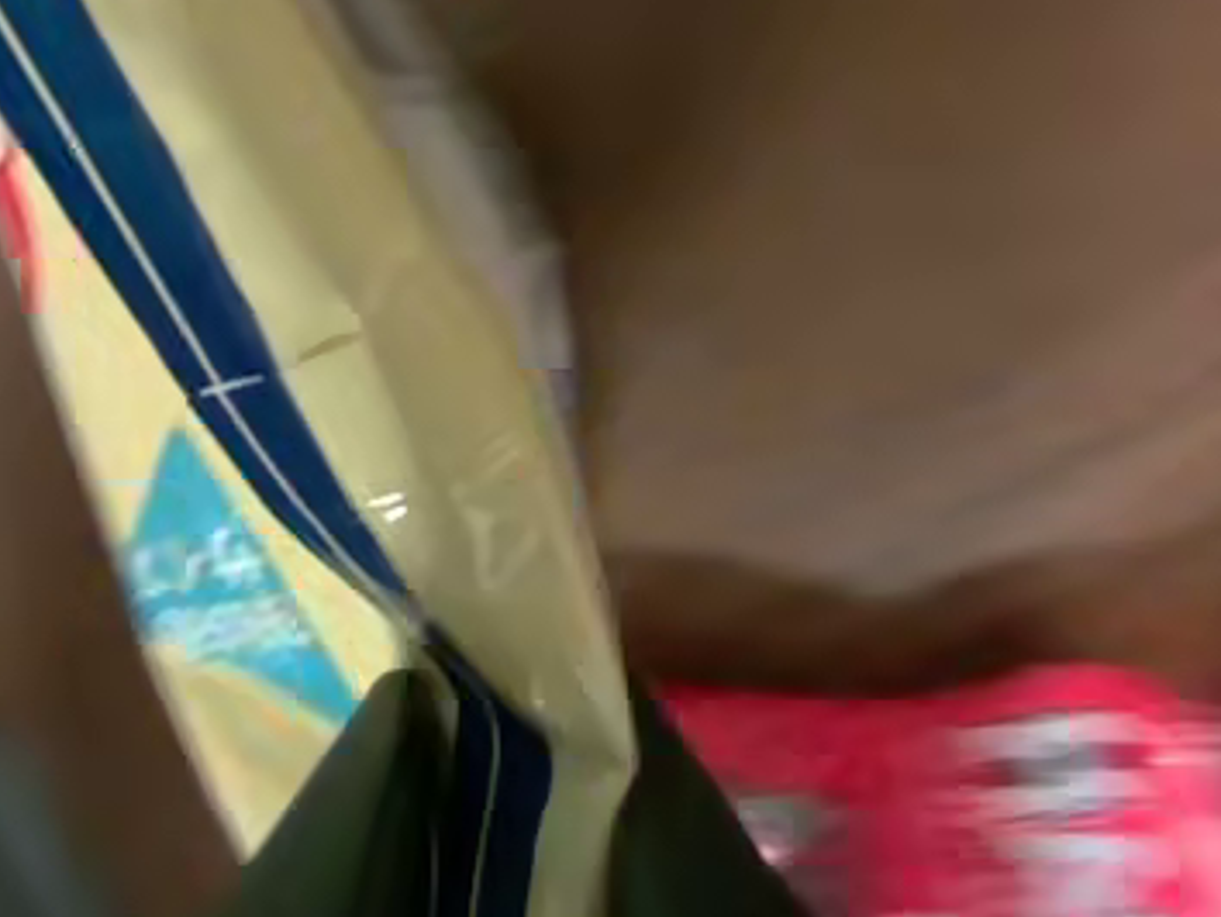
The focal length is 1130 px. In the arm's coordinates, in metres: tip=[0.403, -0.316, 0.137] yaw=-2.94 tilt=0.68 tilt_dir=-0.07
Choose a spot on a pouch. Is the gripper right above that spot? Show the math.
Pouch: at (243, 363)
Spot straight below the gripper: (996, 349)
Gap right in the picture ≈ -0.007 m
Gap up in the picture ≈ 0.036 m
Picture right, in the arm's axes = (cos(yaw), sin(yaw)) = (cos(-2.94), sin(-2.94)) = (-0.980, -0.200)
Picture up, in the arm's axes = (-sin(yaw), cos(yaw)) = (0.200, -0.980)
Move = gap right × picture right + gap up × picture up = -0.007 × (-0.980, -0.200) + 0.036 × (0.200, -0.980) = (0.014, -0.034) m
Goal = tip + move = (0.403, -0.316) + (0.014, -0.034) = (0.417, -0.350) m
Length of the move = √(0.014² + (-0.034)²) = 0.037 m
Lined up (within 0.02 m)? 0.037 ≥ 0.02, so no
